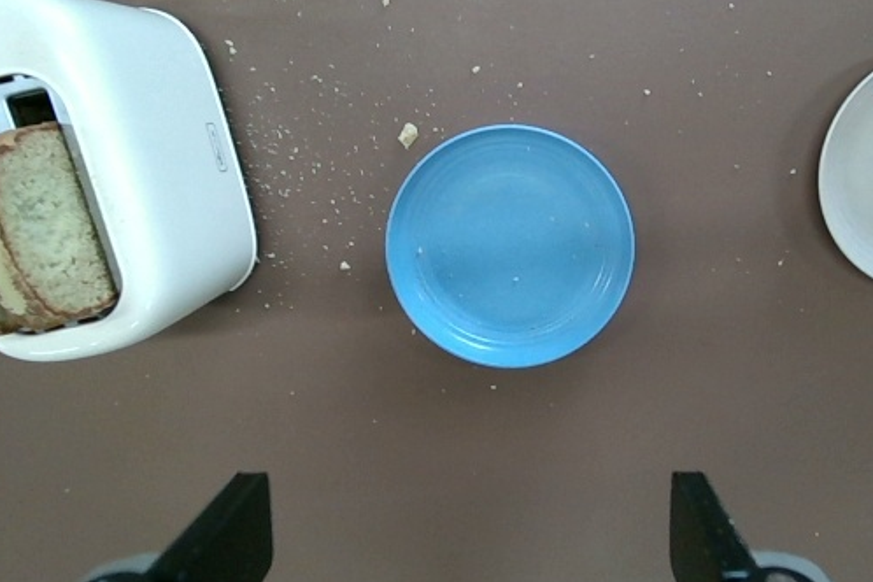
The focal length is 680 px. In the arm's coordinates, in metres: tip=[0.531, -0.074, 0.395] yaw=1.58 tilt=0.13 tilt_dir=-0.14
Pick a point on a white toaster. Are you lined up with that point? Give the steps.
White toaster: at (118, 72)
Spot straight below the gripper: (512, 202)
Gap right in the picture: about -0.232 m
Gap up in the picture: about 0.106 m
Picture right, in the arm's axes = (cos(yaw), sin(yaw)) = (cos(1.58), sin(1.58)) = (-0.009, 1.000)
Picture up, in the arm's axes = (-sin(yaw), cos(yaw)) = (-1.000, -0.009)
Move = gap right * picture right + gap up * picture up = -0.232 * (-0.009, 1.000) + 0.106 * (-1.000, -0.009) = (-0.104, -0.233) m
Goal = tip + move = (0.531, -0.074) + (-0.104, -0.233) = (0.427, -0.307) m
Distance to move = sqrt((-0.104)^2 + (-0.233)^2) = 0.255 m
Lined up (within 0.02 m)? 0.255 >= 0.02, so no
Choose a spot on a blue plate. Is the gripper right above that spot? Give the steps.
Blue plate: at (507, 232)
Spot straight below the gripper: (512, 202)
Gap right in the picture: about -0.004 m
Gap up in the picture: about -0.025 m
Picture right, in the arm's axes = (cos(yaw), sin(yaw)) = (cos(1.58), sin(1.58)) = (-0.009, 1.000)
Picture up, in the arm's axes = (-sin(yaw), cos(yaw)) = (-1.000, -0.009)
Move = gap right * picture right + gap up * picture up = -0.004 * (-0.009, 1.000) + (-0.025) * (-1.000, -0.009) = (0.025, -0.004) m
Goal = tip + move = (0.531, -0.074) + (0.025, -0.004) = (0.556, -0.078) m
Distance to move = sqrt(0.025^2 + (-0.004)^2) = 0.025 m
Lined up (within 0.02 m)? 0.025 >= 0.02, so no
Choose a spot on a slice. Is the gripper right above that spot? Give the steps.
Slice: at (16, 195)
Spot straight below the gripper: (512, 202)
Gap right in the picture: about -0.268 m
Gap up in the picture: about 0.041 m
Picture right, in the arm's axes = (cos(yaw), sin(yaw)) = (cos(1.58), sin(1.58)) = (-0.009, 1.000)
Picture up, in the arm's axes = (-sin(yaw), cos(yaw)) = (-1.000, -0.009)
Move = gap right * picture right + gap up * picture up = -0.268 * (-0.009, 1.000) + 0.041 * (-1.000, -0.009) = (-0.039, -0.268) m
Goal = tip + move = (0.531, -0.074) + (-0.039, -0.268) = (0.492, -0.342) m
Distance to move = sqrt((-0.039)^2 + (-0.268)^2) = 0.271 m
Lined up (within 0.02 m)? 0.271 >= 0.02, so no
